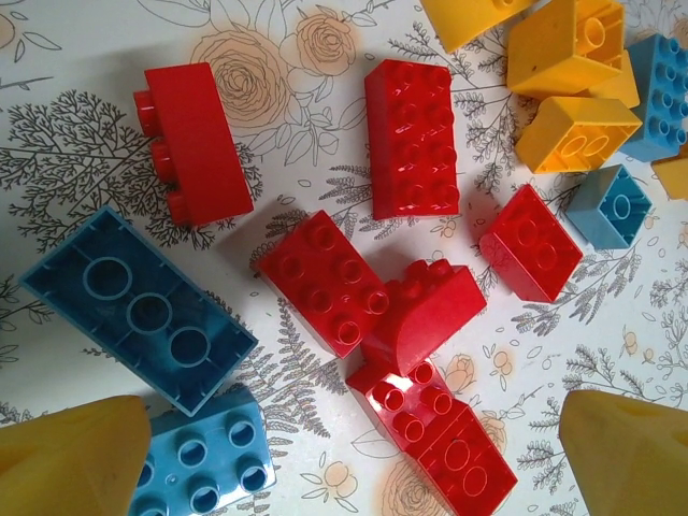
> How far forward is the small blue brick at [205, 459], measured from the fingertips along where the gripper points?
Approx. 2.5 centimetres.
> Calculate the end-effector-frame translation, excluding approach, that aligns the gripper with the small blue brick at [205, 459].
4.9 centimetres to the left; 4.8 centimetres down.
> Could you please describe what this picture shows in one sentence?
Red, blue and yellow toy building bricks are scattered over a pale, patterned surface, with two yellow gripper fingertips visible at the lower corners.
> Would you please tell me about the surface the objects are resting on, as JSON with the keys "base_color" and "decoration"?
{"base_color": "off-white", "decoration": "flowers, leaves and branches"}
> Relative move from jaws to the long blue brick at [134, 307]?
6.8 centimetres to the left; 0.2 centimetres up; 4.0 centimetres forward.
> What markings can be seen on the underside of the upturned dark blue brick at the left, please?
Three round rings in a row
